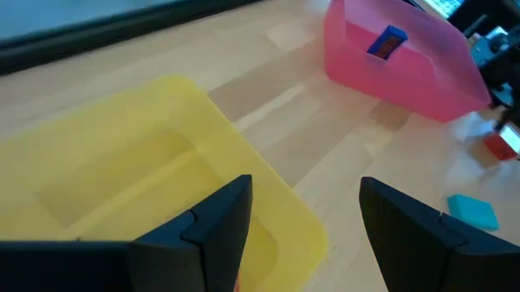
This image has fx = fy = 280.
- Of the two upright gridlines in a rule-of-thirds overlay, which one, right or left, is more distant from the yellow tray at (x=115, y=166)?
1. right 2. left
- 1. right
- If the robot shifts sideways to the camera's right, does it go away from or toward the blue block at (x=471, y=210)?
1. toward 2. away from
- 1. toward
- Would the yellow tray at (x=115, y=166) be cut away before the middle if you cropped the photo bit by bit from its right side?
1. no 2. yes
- 1. no
